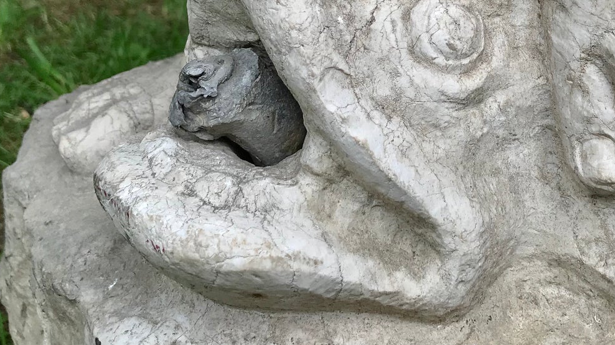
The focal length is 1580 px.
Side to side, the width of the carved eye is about 45 mm.
